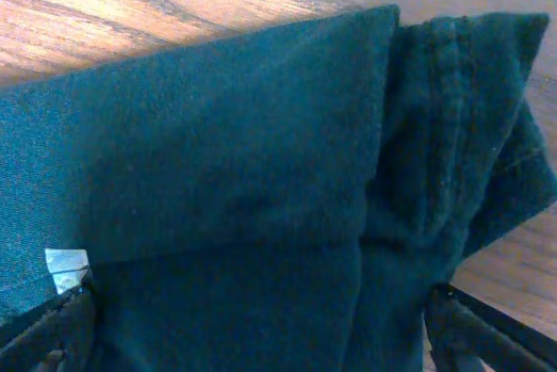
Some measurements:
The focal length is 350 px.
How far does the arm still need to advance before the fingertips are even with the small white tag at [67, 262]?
Still 0.018 m.

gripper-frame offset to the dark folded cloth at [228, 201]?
It's 0.006 m left, 0.022 m up and 0.017 m forward in the gripper's frame.

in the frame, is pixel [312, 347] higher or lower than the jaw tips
Pixel [312, 347] is lower in the frame.

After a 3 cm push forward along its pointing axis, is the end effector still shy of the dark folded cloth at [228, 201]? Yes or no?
No.

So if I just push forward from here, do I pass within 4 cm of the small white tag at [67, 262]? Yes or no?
No.

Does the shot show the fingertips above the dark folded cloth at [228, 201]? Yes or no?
No.

